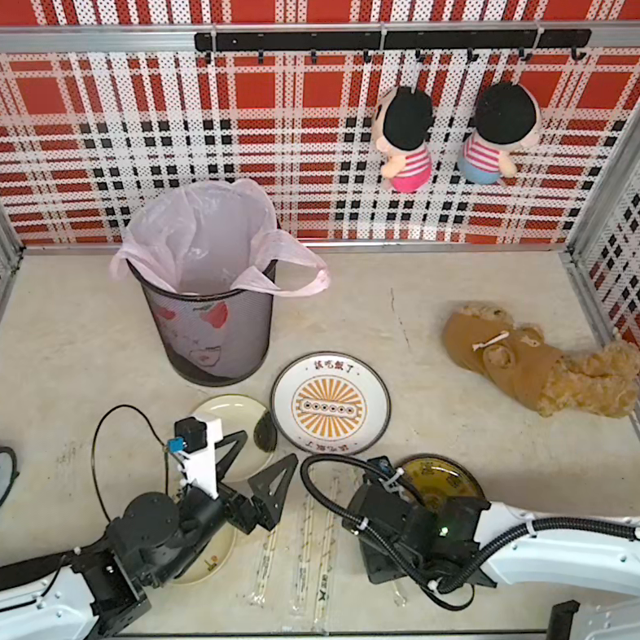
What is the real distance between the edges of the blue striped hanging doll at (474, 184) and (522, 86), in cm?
16.7
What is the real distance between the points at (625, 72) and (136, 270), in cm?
85.3
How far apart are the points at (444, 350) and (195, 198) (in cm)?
51.6
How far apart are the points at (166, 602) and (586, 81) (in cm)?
104.6
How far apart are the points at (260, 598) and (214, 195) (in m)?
0.59
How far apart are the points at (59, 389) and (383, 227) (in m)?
0.73
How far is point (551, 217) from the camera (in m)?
1.23
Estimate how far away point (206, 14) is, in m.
0.91
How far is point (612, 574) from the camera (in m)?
0.48
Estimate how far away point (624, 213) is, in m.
1.13
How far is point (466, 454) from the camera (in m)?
0.95
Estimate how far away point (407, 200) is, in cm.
123.0
